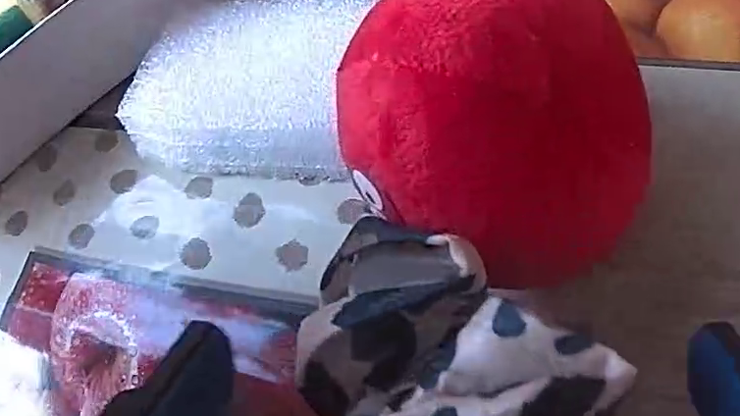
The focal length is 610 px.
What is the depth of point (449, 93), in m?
0.10
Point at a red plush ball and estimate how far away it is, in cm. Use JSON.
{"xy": [492, 98], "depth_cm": 9.6}
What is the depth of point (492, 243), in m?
0.10
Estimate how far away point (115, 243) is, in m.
0.15
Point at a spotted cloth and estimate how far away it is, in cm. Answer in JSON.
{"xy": [480, 412], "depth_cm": 7.1}
